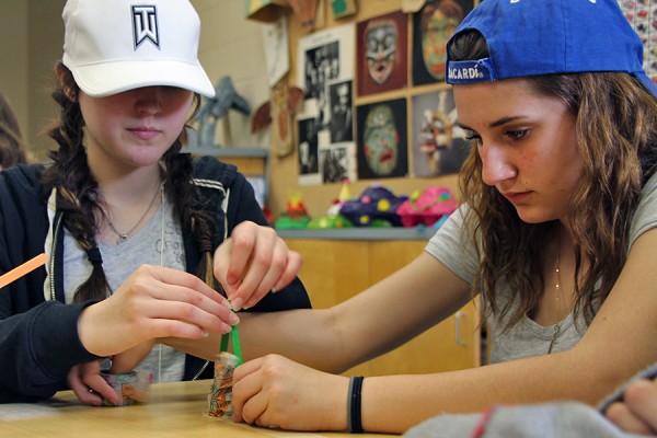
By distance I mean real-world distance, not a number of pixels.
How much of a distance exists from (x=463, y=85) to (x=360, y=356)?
0.49m

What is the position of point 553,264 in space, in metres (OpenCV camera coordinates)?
(0.36, 0.07, 1.23)

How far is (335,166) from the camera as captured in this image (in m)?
3.52

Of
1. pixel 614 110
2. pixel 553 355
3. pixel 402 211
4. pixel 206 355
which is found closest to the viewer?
pixel 553 355

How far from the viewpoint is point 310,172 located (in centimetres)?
370

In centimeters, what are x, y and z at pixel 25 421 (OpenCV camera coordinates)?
(-37, 25, 95)

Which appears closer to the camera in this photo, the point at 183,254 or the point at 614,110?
the point at 614,110

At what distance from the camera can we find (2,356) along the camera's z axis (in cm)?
102

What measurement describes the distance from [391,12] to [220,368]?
8.05 ft

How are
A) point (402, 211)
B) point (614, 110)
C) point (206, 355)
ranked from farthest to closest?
1. point (402, 211)
2. point (206, 355)
3. point (614, 110)

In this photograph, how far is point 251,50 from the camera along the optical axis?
4.22 m

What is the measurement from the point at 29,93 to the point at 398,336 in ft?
17.5

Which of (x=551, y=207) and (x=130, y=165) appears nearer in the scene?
(x=551, y=207)

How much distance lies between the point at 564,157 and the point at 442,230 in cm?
34

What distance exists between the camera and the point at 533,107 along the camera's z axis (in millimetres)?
1024

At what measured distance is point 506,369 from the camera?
0.90 m

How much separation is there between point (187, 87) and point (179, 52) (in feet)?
0.28

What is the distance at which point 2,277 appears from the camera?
3.36 ft

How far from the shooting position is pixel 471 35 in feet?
3.52

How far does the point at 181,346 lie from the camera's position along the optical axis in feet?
4.15

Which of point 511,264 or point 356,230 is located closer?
point 511,264

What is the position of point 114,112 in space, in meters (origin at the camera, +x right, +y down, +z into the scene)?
(-0.35, -0.17, 1.26)

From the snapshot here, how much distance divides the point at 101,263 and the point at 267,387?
502 mm
